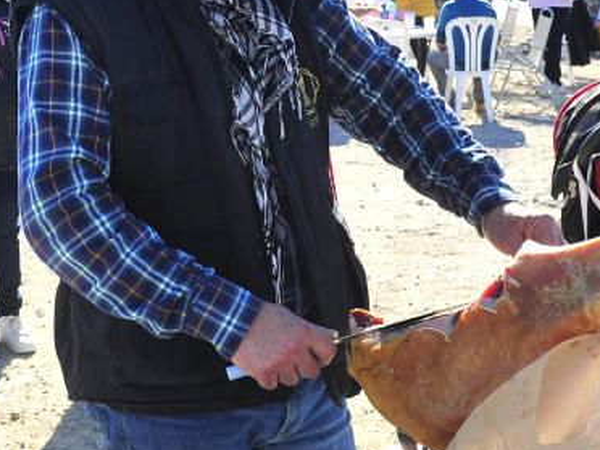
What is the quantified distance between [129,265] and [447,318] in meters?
0.52

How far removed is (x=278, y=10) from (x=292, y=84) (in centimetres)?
15

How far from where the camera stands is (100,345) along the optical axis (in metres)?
2.30

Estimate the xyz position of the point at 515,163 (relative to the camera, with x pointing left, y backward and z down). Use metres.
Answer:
(-1.72, -9.98, -0.49)

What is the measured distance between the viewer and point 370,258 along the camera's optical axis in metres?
7.47

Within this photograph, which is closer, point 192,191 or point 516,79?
point 192,191

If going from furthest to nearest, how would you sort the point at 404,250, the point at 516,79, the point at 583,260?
the point at 516,79 → the point at 404,250 → the point at 583,260

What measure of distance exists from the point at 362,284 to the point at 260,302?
0.52 metres

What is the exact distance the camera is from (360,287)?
252 centimetres

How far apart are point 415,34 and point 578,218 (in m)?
10.4

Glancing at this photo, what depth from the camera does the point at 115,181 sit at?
2.22m

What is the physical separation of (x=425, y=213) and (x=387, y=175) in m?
1.54

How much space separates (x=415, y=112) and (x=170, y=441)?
0.81 meters

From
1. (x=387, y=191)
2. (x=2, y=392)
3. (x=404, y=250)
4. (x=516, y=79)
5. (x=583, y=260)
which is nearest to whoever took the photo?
(x=583, y=260)

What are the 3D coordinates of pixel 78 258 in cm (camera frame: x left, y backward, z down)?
(36, -204, 5)

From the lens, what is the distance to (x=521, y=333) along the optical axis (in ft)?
6.31

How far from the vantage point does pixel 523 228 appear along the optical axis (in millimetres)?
2310

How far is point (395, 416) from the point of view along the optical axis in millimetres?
2068

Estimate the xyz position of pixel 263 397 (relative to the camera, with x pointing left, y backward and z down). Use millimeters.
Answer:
(67, -2342, 320)

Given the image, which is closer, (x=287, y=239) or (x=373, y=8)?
(x=287, y=239)

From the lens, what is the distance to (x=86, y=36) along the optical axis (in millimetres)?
2129

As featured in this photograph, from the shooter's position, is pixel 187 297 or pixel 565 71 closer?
pixel 187 297

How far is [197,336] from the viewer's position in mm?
2042
